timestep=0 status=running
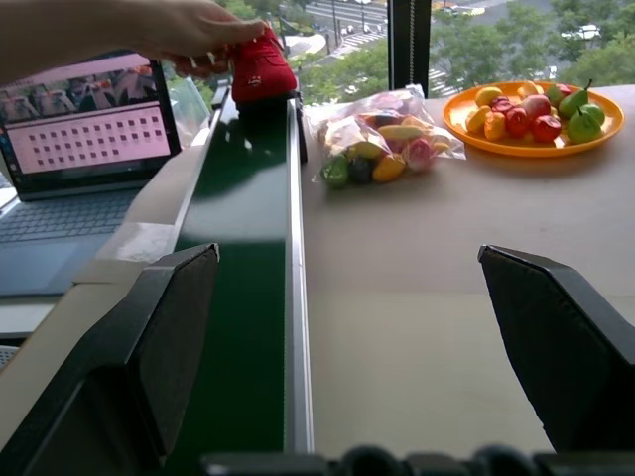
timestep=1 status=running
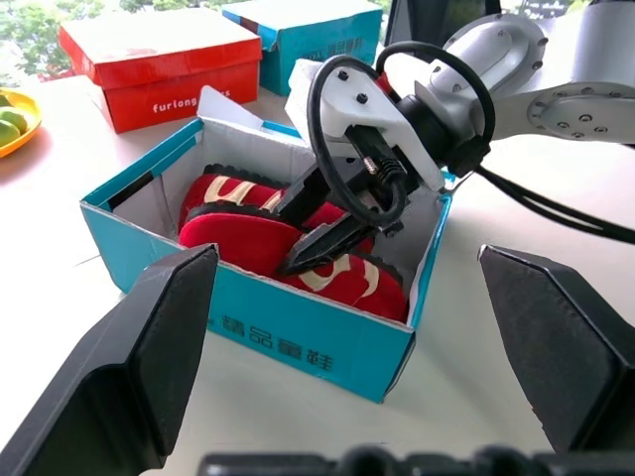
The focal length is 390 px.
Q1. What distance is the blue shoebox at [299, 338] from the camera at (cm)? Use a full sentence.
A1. From where the picture was taken, the blue shoebox at [299, 338] is about 24 cm away.

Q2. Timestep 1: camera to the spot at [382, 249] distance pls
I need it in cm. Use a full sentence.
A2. The picture puts the spot at [382, 249] at a depth of 32 cm.

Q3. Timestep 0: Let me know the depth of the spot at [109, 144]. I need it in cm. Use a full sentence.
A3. Relative to the camera, the spot at [109, 144] sits at a depth of 66 cm.

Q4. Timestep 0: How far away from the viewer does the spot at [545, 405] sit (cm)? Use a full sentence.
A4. The distance between the lens and the spot at [545, 405] is 8 cm.

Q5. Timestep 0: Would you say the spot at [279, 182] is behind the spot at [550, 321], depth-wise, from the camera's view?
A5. Yes.

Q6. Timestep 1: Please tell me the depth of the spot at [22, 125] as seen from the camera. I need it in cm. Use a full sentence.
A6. Relative to the camera, the spot at [22, 125] sits at a depth of 45 cm.

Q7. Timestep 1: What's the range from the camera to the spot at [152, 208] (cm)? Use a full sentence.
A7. The spot at [152, 208] appears at a camera distance of 29 cm.

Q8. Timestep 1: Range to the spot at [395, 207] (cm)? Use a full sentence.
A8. The spot at [395, 207] lies at roughly 19 cm from the camera.

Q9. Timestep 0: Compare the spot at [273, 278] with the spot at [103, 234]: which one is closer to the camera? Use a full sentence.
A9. Of the spot at [103, 234] and the spot at [273, 278], the one nearer the lens is the spot at [273, 278].

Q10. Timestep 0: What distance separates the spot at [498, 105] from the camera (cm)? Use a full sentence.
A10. The distance from the camera to the spot at [498, 105] is 49 cm.

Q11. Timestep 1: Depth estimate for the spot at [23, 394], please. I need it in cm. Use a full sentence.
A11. Measured from the camera, the spot at [23, 394] is 25 cm away.

